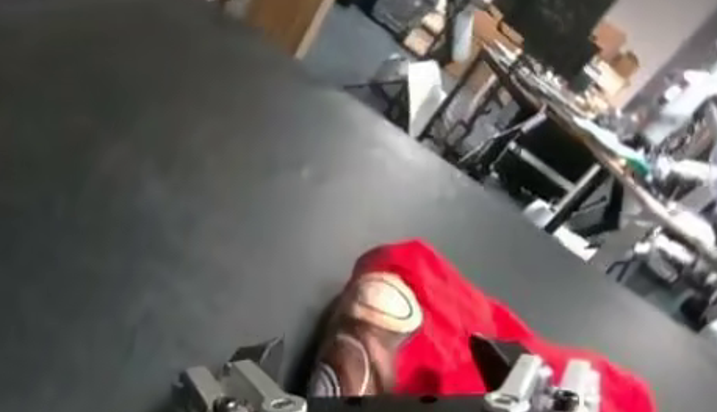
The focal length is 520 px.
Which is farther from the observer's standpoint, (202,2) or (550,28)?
(550,28)

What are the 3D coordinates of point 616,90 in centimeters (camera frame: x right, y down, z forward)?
(325.6, -145.9, 652.2)

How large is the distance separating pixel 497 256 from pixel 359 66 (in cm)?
375.9

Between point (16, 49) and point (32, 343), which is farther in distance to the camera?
point (16, 49)

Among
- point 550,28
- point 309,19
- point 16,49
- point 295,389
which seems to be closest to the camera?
point 295,389

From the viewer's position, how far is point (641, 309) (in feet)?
2.060

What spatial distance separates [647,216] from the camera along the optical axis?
155.7 centimetres

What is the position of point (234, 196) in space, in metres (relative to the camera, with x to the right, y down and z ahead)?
(-0.074, -0.005, 0.308)

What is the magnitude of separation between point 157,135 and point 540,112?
209.2 cm

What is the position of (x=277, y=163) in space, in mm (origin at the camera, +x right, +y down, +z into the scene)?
(-58, -30, 370)

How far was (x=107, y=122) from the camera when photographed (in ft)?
0.948

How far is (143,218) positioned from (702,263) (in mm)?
1890

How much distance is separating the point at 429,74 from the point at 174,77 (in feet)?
10.101

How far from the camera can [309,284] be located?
28.6cm

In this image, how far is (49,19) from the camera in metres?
0.335

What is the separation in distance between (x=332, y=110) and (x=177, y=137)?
0.218 m

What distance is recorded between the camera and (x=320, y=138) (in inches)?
17.53

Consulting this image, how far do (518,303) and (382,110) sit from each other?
3.178 m

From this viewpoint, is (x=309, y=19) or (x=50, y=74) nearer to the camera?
(x=50, y=74)

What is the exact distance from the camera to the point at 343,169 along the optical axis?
427 mm

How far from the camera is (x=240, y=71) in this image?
1.493 ft

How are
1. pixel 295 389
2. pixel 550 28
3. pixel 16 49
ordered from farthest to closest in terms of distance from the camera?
pixel 550 28 → pixel 16 49 → pixel 295 389

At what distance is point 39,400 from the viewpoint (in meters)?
0.160
